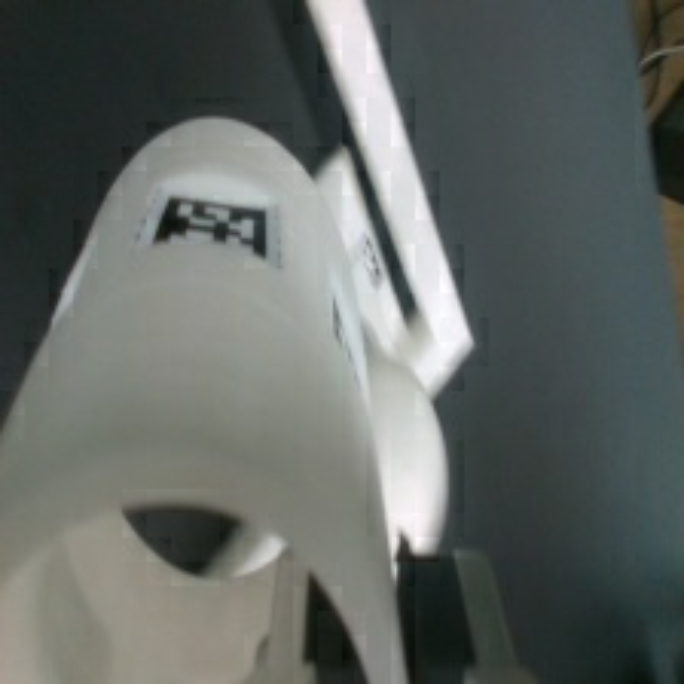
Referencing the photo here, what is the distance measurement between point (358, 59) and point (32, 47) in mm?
168

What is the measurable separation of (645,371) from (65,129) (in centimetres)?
43.3

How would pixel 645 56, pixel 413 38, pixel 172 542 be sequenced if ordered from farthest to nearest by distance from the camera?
pixel 645 56
pixel 172 542
pixel 413 38

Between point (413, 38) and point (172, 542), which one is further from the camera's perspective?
point (172, 542)

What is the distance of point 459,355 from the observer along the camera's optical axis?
0.323 metres

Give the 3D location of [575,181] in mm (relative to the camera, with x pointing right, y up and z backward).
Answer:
(165, 63, -348)

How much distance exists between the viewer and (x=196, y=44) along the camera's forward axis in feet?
0.874

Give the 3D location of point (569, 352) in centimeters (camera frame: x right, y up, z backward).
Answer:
(17.5, -0.7, -37.9)

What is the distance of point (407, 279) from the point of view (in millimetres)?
307

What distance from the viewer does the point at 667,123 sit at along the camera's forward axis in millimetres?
1244

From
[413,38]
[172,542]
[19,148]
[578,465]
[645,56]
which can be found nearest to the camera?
[19,148]

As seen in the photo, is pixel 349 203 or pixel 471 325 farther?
pixel 471 325

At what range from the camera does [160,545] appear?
32.3 centimetres

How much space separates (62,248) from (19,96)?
49 mm

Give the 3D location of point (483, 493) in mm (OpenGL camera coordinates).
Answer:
(110, -70, -386)

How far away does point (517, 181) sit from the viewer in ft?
1.103

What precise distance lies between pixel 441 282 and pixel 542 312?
0.344 ft

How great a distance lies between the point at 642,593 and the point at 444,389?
0.263 metres

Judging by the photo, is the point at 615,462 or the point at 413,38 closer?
the point at 413,38

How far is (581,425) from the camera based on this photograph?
1.306 feet

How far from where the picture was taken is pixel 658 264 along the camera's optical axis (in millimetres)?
385

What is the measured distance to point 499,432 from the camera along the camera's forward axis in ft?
1.238

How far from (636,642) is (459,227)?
1.078 ft
